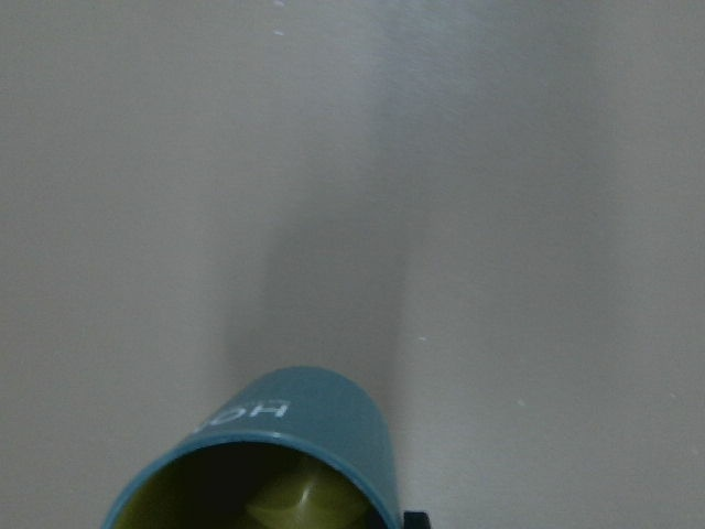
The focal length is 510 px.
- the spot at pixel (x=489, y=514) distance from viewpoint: 276mm
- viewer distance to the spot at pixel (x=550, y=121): 273mm
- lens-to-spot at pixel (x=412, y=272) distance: 281mm
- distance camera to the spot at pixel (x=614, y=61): 269mm
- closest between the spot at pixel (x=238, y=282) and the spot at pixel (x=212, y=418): the spot at pixel (x=212, y=418)
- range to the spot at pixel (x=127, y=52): 302mm
